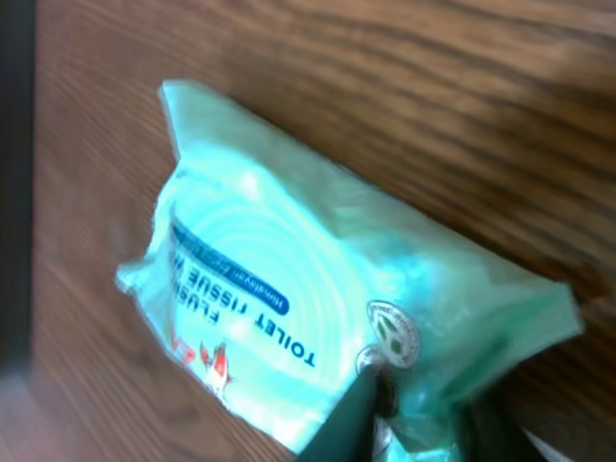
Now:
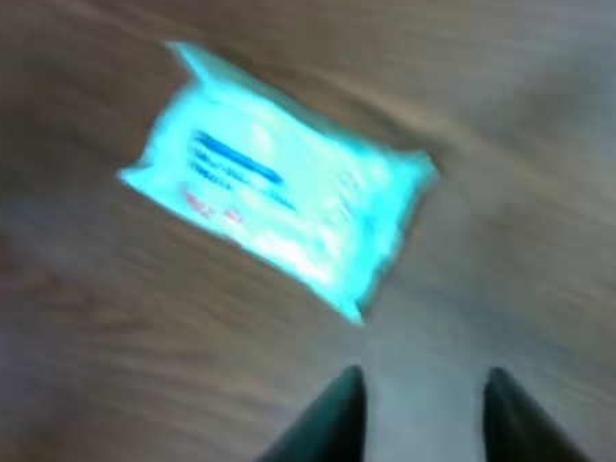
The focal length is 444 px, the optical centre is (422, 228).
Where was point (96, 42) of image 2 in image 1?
[327, 55]
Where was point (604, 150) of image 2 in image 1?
out of view
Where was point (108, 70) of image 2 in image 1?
[345, 108]
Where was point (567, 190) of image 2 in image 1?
out of view
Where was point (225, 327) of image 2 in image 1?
out of view
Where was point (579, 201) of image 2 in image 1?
out of view
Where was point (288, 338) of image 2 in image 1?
out of view
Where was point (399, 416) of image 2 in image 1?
out of view
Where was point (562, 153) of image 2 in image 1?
out of view
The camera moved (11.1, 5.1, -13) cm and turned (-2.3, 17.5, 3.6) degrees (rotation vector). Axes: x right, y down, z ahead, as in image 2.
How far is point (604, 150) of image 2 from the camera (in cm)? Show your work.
In image 1: out of view, so can't triangulate
Depth by eye ≈ 17.6 cm
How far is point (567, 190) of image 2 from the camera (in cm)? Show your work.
In image 1: out of view, so can't triangulate
Depth by eye ≈ 18.2 cm
